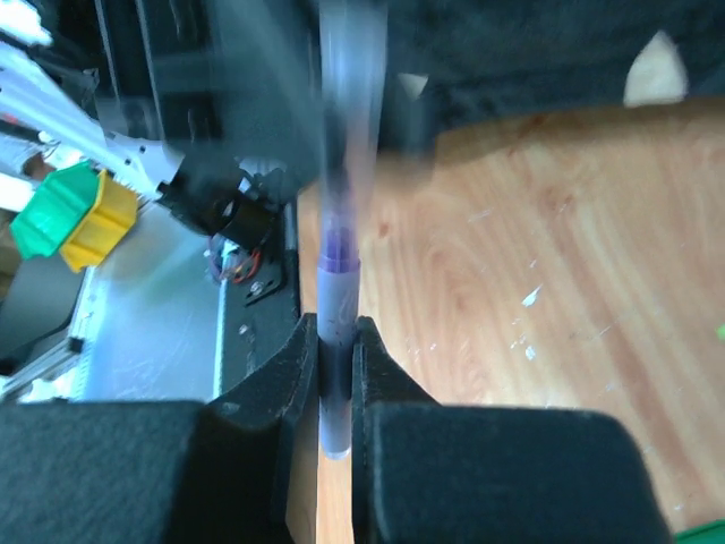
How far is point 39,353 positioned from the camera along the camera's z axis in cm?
100.7

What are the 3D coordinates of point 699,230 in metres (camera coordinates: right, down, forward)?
(0.219, -0.025, 0.280)

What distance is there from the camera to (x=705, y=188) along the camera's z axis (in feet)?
0.94

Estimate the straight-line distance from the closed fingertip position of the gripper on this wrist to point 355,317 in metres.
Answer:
0.04

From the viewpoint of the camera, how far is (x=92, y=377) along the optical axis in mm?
747

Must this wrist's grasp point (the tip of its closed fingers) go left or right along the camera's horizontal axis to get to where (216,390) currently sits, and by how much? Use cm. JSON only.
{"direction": "left", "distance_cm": 16.0}

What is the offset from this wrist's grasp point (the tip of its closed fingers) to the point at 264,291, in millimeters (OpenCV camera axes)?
(-107, 8, 379)

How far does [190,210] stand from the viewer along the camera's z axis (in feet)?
1.55

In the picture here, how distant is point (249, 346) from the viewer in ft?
1.68

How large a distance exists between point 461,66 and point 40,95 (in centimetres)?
35.1

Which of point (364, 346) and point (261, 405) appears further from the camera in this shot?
point (364, 346)

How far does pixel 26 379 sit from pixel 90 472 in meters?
1.07

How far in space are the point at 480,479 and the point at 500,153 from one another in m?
0.41

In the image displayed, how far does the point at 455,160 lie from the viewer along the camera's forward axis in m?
0.44

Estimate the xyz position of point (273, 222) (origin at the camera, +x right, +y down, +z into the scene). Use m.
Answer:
(-0.110, -0.059, 0.566)

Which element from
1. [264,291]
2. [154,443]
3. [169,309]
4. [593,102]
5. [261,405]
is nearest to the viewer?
[154,443]

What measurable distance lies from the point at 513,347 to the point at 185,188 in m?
0.35

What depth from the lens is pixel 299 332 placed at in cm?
12.6

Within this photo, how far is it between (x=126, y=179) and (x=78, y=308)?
0.66 metres

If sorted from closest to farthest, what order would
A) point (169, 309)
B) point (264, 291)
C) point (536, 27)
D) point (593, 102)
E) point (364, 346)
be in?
1. point (364, 346)
2. point (536, 27)
3. point (593, 102)
4. point (264, 291)
5. point (169, 309)

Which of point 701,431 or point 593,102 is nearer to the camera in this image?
point 701,431

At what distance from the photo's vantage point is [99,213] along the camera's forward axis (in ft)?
2.70

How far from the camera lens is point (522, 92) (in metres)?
0.34

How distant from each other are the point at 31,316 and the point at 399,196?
3.879 feet

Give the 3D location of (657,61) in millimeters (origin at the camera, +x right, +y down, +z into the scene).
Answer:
(185, -128, 270)

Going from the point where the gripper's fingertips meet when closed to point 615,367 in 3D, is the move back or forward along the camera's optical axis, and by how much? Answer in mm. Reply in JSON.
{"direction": "forward", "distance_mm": 129}

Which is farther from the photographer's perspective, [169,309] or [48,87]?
[169,309]
